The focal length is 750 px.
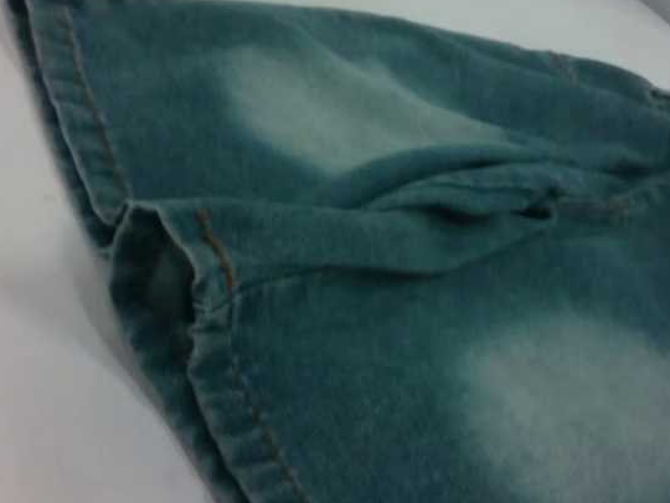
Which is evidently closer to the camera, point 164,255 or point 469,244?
point 164,255

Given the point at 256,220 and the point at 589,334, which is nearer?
the point at 256,220

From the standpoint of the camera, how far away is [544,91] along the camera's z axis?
483mm

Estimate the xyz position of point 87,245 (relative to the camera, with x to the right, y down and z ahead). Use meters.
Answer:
(-0.085, -0.002, 0.257)

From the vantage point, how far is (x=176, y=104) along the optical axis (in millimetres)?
329

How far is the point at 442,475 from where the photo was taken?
25.1cm

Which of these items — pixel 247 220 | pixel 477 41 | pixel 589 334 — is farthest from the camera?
pixel 477 41

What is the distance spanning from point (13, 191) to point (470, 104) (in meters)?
0.28

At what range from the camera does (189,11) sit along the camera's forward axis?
0.38 metres

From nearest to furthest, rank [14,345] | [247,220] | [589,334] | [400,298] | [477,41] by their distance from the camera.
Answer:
[14,345]
[247,220]
[400,298]
[589,334]
[477,41]

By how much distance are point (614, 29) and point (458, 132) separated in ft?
1.33

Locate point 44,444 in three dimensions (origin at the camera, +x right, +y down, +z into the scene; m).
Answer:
(-0.079, 0.052, 0.202)

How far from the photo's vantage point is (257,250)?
0.25 meters

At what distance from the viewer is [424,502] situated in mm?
241

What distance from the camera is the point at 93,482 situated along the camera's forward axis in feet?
0.66

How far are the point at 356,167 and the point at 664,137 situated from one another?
0.880 feet

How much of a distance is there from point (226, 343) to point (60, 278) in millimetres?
58

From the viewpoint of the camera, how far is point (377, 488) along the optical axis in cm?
23.6

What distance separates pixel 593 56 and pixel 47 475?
59.1 centimetres

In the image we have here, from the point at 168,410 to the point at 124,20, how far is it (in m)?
0.21

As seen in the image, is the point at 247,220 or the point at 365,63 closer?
the point at 247,220

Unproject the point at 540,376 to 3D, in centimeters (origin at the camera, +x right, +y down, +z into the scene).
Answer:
(8.3, 5.1, 31.1)

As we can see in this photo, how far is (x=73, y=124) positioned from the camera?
290mm
